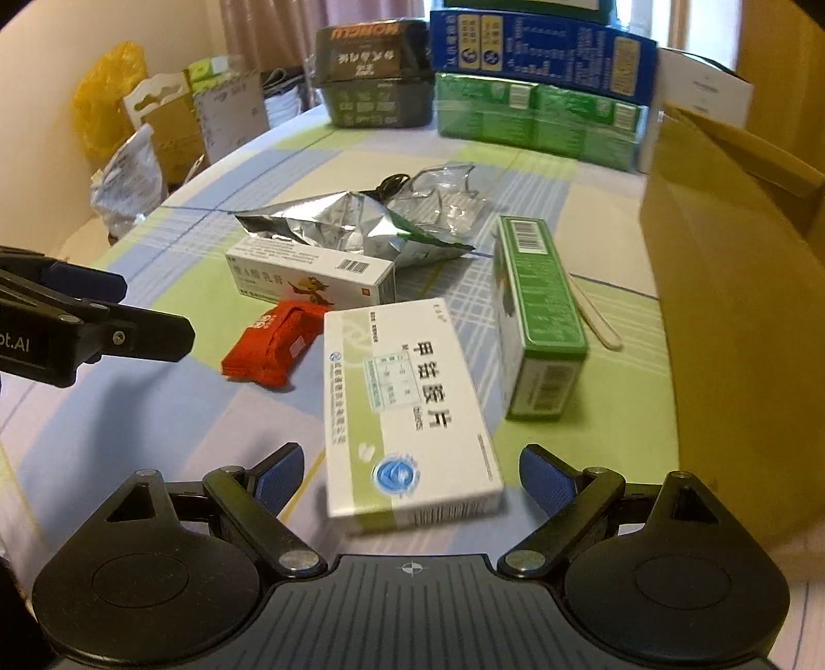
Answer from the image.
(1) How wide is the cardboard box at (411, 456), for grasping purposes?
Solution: Around 6.9 cm, I'd say.
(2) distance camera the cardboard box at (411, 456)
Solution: That's 15.6 cm.
